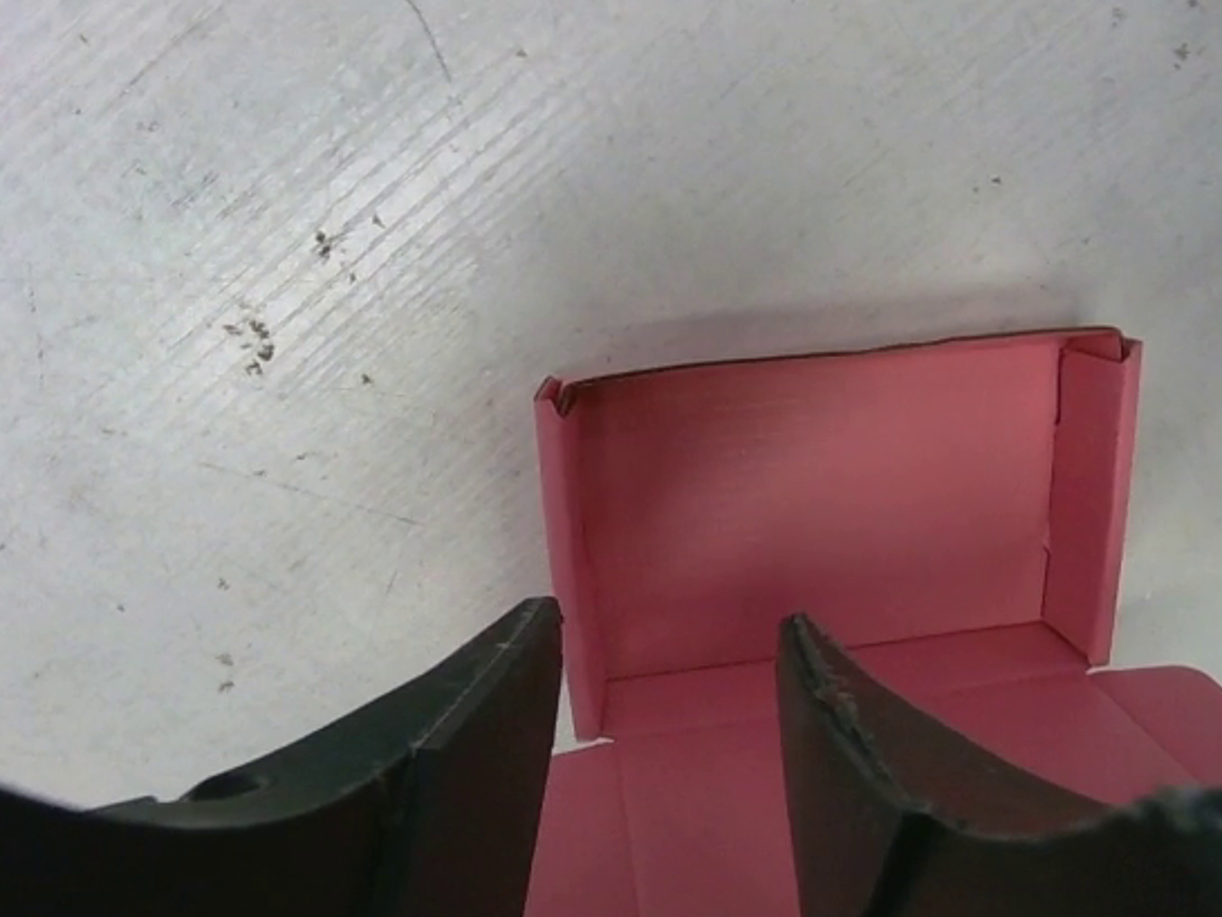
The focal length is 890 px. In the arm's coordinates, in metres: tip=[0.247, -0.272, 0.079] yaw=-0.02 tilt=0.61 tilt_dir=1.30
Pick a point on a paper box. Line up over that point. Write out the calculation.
Paper box: pixel (927, 498)
Spot straight below the gripper: (632, 519)
Error right in the picture: about 0.073 m
Error up in the picture: about 0.002 m
Picture right, in the arm's axes = (cos(yaw), sin(yaw)) = (cos(-0.02), sin(-0.02)) = (1.000, -0.020)
Picture up, in the arm's axes = (-sin(yaw), cos(yaw)) = (0.020, 1.000)
Move = error right * picture right + error up * picture up = 0.073 * (1.000, -0.020) + 0.002 * (0.020, 1.000) = (0.073, 0.001) m
Target = tip + move = (0.247, -0.272) + (0.073, 0.001) = (0.320, -0.271) m
Distance to move = sqrt(0.073^2 + 0.001^2) = 0.073 m
Already lined up (within 0.02 m)? 0.073 >= 0.02, so no
